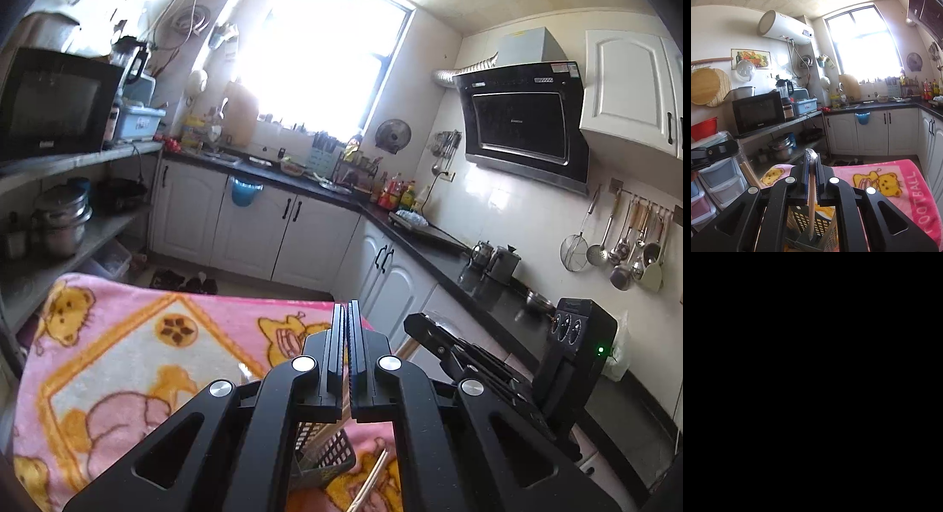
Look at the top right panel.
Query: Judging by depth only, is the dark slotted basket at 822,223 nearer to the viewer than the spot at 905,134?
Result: yes
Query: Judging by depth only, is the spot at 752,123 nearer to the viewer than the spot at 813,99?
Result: yes
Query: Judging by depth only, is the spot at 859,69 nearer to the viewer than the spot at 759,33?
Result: no
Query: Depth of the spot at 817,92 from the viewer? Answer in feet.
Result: approx. 6.1 feet
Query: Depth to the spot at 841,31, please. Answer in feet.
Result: approx. 5.6 feet
